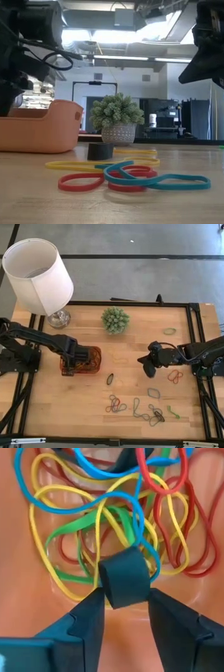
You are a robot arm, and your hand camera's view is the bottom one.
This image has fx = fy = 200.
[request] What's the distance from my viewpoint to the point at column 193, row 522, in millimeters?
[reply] Around 128 millimeters.
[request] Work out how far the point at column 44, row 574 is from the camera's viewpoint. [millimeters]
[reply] Roughly 143 millimeters from the viewpoint.
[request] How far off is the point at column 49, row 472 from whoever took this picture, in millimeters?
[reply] 123 millimeters.
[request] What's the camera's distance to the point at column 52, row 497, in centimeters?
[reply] The camera is 12.8 centimeters from the point at column 52, row 497.
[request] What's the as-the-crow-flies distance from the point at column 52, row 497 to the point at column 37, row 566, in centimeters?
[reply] I get 4.7 centimeters.
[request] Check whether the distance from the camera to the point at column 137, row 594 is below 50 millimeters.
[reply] no
